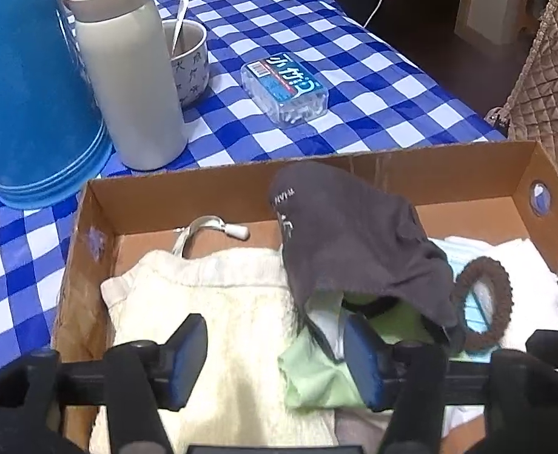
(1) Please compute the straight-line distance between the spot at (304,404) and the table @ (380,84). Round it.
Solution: 0.36 m
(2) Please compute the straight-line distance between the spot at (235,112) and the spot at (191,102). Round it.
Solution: 0.05 m
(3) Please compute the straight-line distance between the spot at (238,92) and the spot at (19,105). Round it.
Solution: 0.22 m
